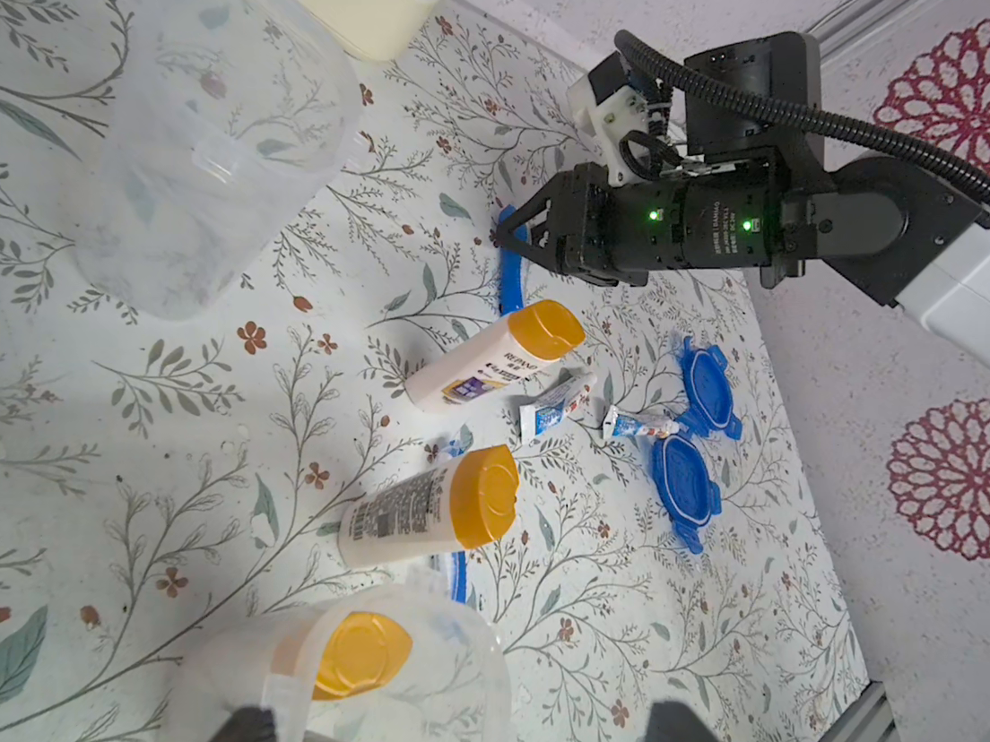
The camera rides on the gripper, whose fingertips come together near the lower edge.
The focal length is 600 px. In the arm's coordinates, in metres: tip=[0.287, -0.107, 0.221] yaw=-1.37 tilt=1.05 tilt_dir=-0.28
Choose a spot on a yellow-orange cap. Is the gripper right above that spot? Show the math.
Yellow-orange cap: pixel (486, 478)
Going straight down, the gripper lands at: (152, 697)
Error right in the picture: about 0.088 m
Error up in the picture: about 0.078 m
Picture right, in the arm's axes = (cos(yaw), sin(yaw)) = (cos(-1.37), sin(-1.37)) = (0.199, -0.980)
Picture up, in the arm's axes = (-sin(yaw), cos(yaw)) = (0.980, 0.199)
Move = error right * picture right + error up * picture up = 0.088 * (0.199, -0.980) + 0.078 * (0.980, 0.199) = (0.094, -0.071) m
New position = tip + move = (0.287, -0.107) + (0.094, -0.071) = (0.381, -0.178) m
Length of the move = sqrt(0.094^2 + (-0.071)^2) = 0.118 m
Lined up (within 0.02 m)? 0.118 >= 0.02, so no
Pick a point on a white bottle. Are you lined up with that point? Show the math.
White bottle: pixel (534, 337)
Going straight down, the gripper lands at: (152, 697)
Error right in the picture: about 0.129 m
Error up in the picture: about 0.158 m
Picture right, in the arm's axes = (cos(yaw), sin(yaw)) = (cos(-1.37), sin(-1.37)) = (0.199, -0.980)
Picture up, in the arm's axes = (-sin(yaw), cos(yaw)) = (0.980, 0.199)
Move = error right * picture right + error up * picture up = 0.129 * (0.199, -0.980) + 0.158 * (0.980, 0.199) = (0.181, -0.095) m
New position = tip + move = (0.287, -0.107) + (0.181, -0.095) = (0.468, -0.202) m
Length of the move = sqrt(0.181^2 + (-0.095)^2) = 0.204 m
Lined up (within 0.02 m)? 0.204 >= 0.02, so no
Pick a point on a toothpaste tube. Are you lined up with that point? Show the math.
Toothpaste tube: pixel (563, 401)
Going straight down, the gripper lands at: (152, 697)
Error right in the picture: about 0.246 m
Error up in the picture: about 0.185 m
Picture right, in the arm's axes = (cos(yaw), sin(yaw)) = (cos(-1.37), sin(-1.37)) = (0.199, -0.980)
Picture up, in the arm's axes = (-sin(yaw), cos(yaw)) = (0.980, 0.199)
Move = error right * picture right + error up * picture up = 0.246 * (0.199, -0.980) + 0.185 * (0.980, 0.199) = (0.230, -0.204) m
New position = tip + move = (0.287, -0.107) + (0.230, -0.204) = (0.517, -0.311) m
Length of the move = sqrt(0.230^2 + (-0.204)^2) = 0.307 m
Lined up (within 0.02 m)? 0.307 >= 0.02, so no
